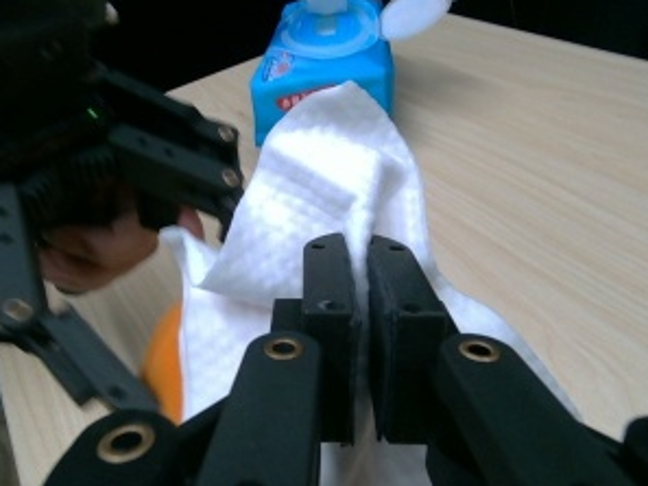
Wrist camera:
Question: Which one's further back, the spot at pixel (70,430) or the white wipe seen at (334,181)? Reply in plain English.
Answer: Probably the spot at pixel (70,430).

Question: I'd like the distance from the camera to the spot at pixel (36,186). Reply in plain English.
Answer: 0.150 m.

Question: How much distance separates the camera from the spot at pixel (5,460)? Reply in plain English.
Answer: That's 0.315 m.

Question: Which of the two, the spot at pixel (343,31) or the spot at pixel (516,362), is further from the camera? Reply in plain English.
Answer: The spot at pixel (343,31) sits farther back.

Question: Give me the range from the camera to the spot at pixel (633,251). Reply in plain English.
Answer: About 0.290 m from the camera.

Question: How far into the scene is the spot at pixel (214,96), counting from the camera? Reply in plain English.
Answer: 0.508 m from the camera.

